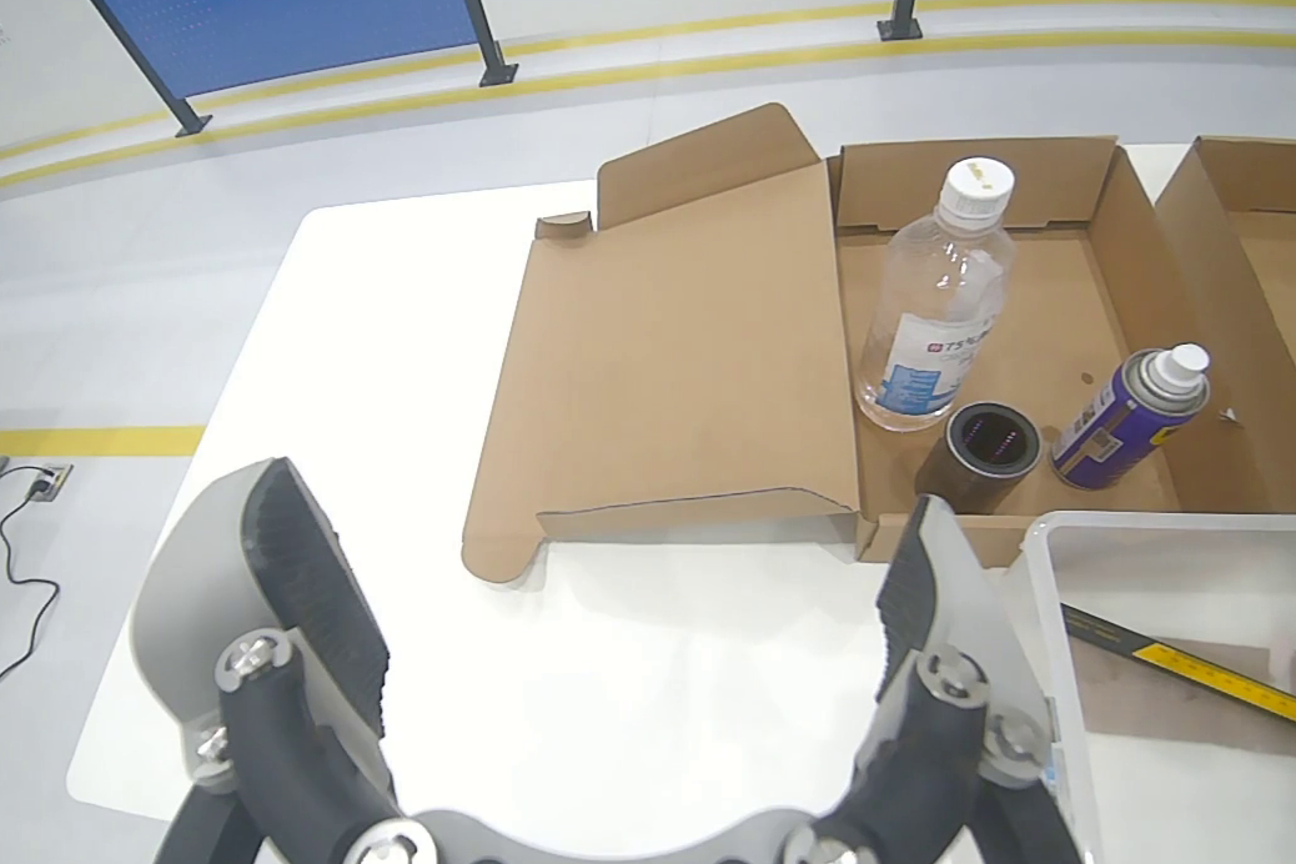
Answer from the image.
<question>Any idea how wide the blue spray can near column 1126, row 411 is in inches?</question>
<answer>1.7</answer>
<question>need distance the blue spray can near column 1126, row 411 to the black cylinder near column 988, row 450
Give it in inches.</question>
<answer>2.8</answer>
